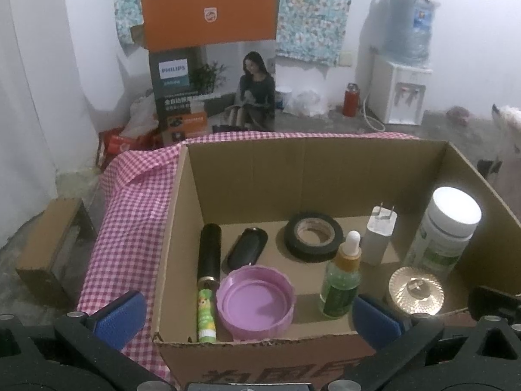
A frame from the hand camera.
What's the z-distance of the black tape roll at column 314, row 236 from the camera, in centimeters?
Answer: 35.8 cm.
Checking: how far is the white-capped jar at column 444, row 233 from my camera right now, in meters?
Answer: 0.237 m.
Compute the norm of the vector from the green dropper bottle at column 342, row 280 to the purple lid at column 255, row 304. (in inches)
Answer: 3.4 in.
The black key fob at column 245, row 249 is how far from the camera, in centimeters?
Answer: 33.6 cm.
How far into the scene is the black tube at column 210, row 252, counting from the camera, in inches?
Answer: 12.9 in.
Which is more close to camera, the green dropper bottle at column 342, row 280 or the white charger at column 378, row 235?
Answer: The green dropper bottle.
